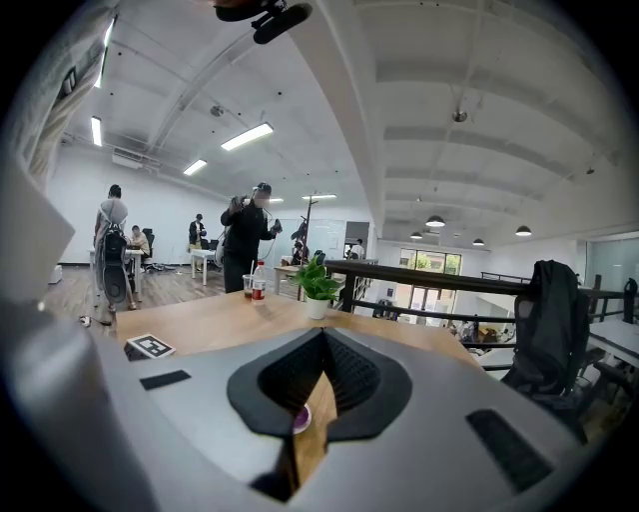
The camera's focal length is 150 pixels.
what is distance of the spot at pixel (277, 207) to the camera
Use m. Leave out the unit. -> 5.91
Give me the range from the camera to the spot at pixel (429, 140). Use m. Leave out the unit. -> 2.17
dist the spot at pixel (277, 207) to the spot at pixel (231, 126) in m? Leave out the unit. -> 3.59
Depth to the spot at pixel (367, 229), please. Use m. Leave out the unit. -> 5.15
